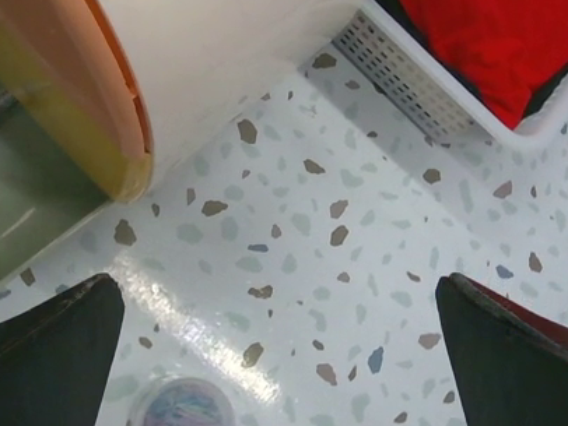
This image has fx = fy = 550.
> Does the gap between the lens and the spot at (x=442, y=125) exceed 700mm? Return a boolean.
false
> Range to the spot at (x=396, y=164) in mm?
487
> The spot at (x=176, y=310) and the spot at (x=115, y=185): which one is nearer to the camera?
spot at (x=115, y=185)
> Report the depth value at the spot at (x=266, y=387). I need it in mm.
403
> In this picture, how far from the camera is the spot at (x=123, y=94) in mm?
198
